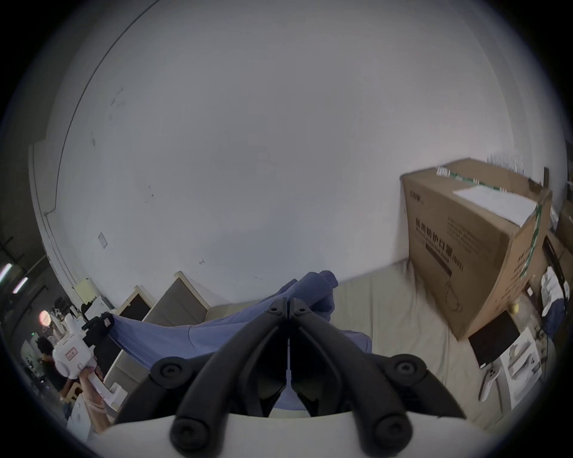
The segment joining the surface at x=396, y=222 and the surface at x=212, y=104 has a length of 1.091 m.
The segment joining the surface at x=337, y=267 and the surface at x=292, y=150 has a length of 0.660 m.
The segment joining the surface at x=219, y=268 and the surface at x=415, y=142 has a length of 1.300 m.
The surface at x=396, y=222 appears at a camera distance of 0.774 m.
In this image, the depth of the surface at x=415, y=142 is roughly 0.578 m.
